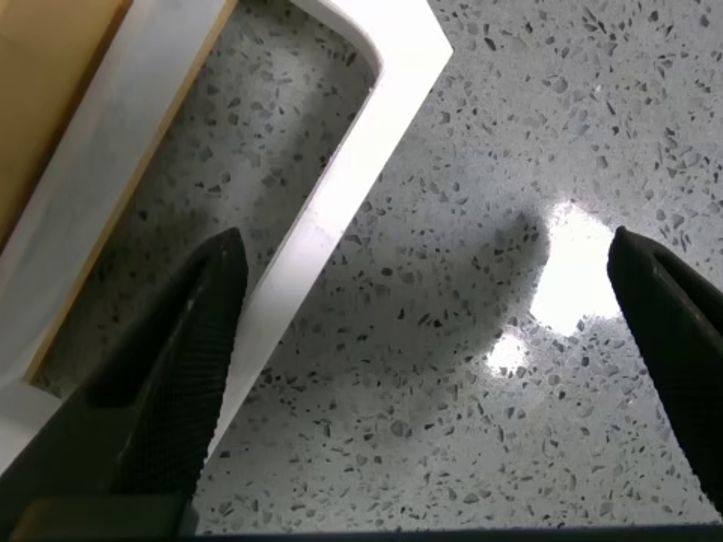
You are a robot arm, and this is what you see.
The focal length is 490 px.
Which one is less deep in the scene, the surface at [536, 286] or the surface at [6, 26]?
surface at [6, 26]
Is the surface at [219, 252] less than 5.4 cm out from the lens?
Nope
Tell which is farther away: the surface at [674, 63] or the surface at [240, 259].
surface at [674, 63]
How far into the scene is the surface at [213, 178], counting from the camera (centimetres)? Number only.
14.8
please estimate depth for the surface at [95, 246]
(in centimetres) Number only.
13.0
